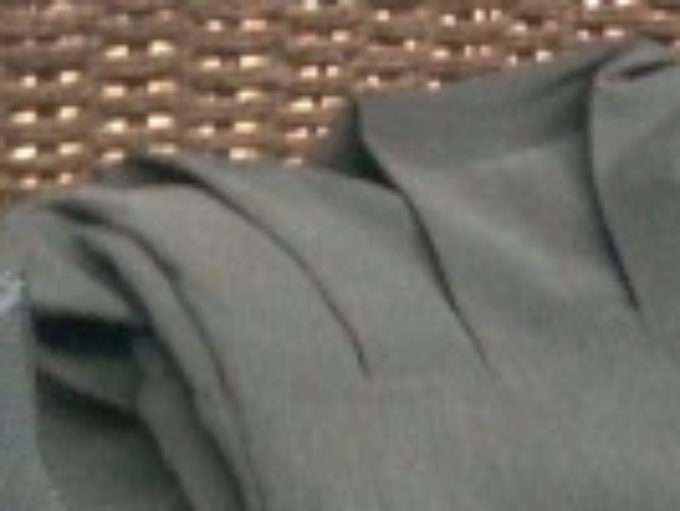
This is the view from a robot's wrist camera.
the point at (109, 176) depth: 13 in.
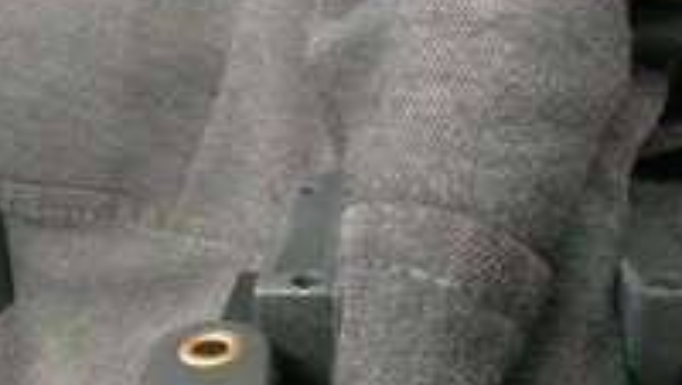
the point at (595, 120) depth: 3 in.
